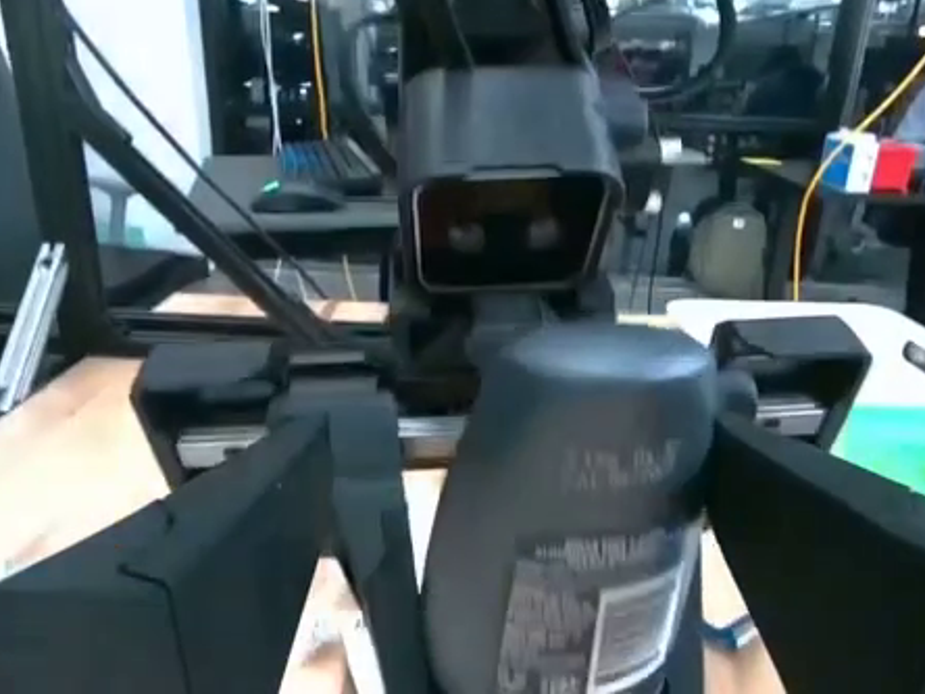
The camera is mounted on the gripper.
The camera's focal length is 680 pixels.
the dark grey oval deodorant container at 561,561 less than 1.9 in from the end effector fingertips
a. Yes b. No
a
